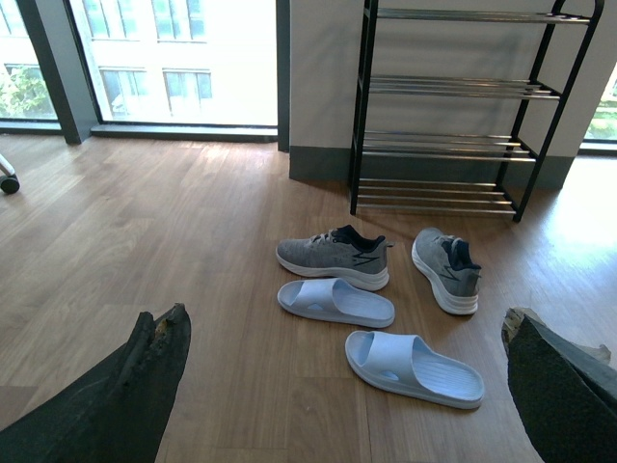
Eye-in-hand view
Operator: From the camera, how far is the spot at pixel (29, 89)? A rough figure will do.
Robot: 70 in
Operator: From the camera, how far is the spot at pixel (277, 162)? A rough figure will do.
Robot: 58 in
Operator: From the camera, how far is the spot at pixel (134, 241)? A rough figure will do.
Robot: 40 in
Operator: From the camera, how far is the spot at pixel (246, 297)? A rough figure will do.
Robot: 33 in
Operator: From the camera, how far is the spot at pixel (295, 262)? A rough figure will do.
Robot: 34 in
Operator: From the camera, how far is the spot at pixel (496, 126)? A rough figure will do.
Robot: 48 in
